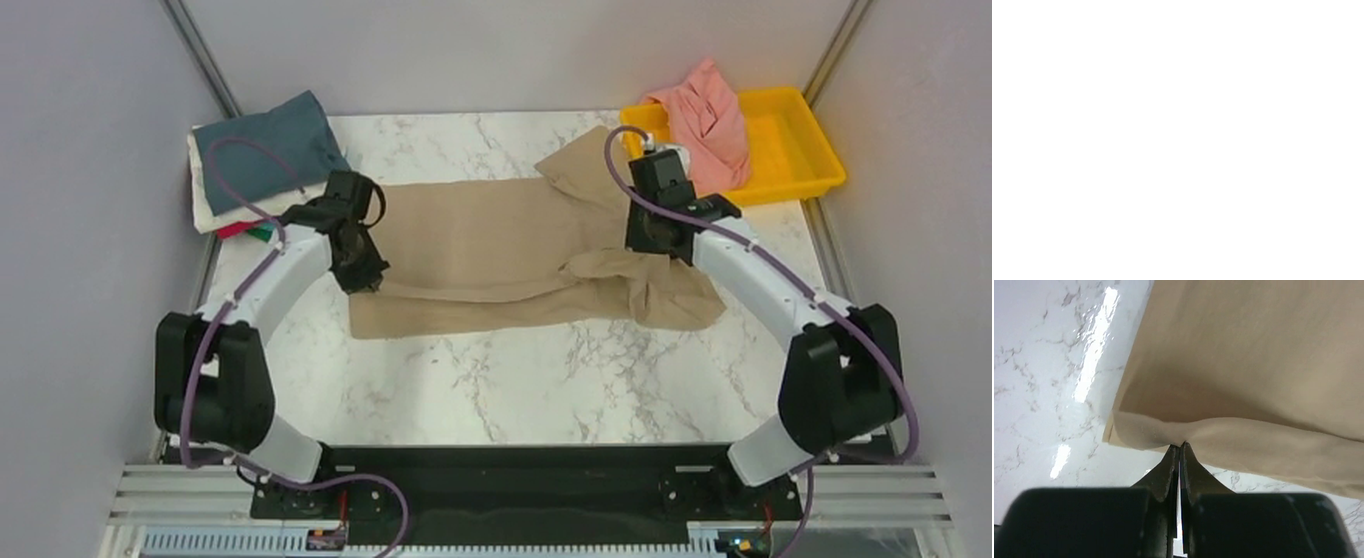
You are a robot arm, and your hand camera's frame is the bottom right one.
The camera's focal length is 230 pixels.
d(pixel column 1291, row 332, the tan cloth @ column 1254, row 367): 1.7 inches
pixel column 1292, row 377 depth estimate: 8.6 inches
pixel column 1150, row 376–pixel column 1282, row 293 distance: 5.1 inches
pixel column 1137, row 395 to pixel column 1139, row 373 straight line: 0.9 inches
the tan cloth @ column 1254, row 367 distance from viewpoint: 8.2 inches
